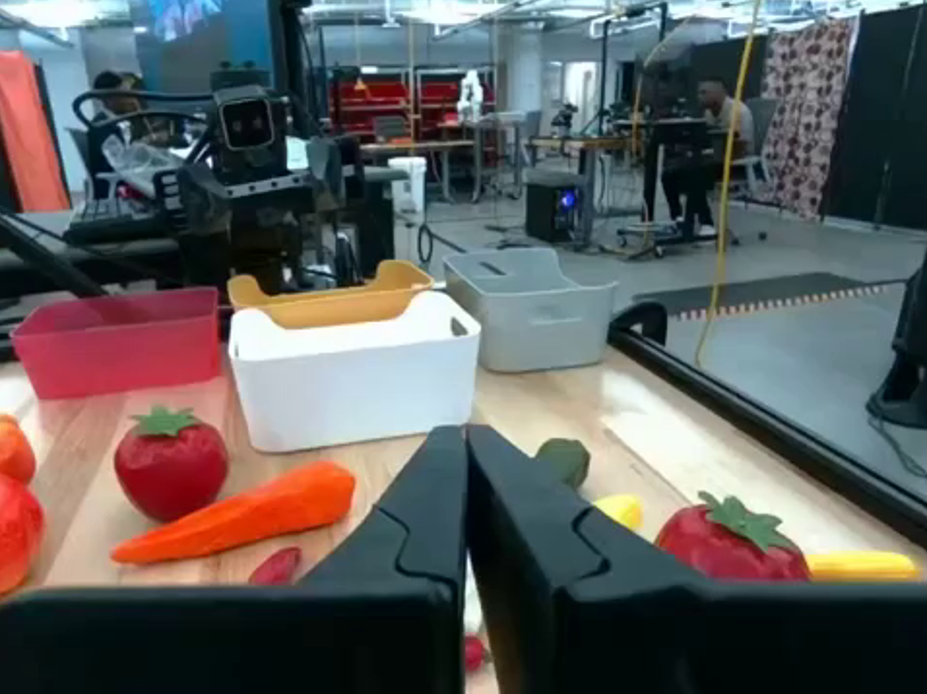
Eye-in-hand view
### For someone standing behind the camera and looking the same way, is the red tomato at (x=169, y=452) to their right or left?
left

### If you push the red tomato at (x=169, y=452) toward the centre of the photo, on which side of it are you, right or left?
left

